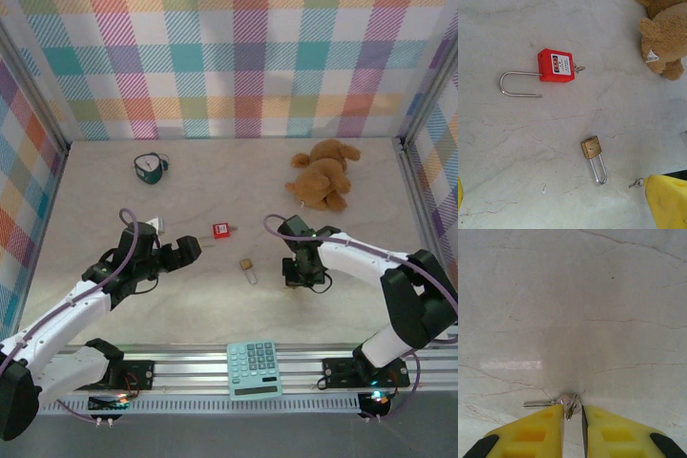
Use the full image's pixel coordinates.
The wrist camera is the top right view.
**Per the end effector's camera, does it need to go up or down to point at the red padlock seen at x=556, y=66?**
Up

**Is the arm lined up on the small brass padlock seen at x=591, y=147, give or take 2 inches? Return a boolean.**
False

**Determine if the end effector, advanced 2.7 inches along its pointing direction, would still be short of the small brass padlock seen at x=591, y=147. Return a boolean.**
True

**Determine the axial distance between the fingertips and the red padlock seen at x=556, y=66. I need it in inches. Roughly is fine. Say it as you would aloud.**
Seven inches

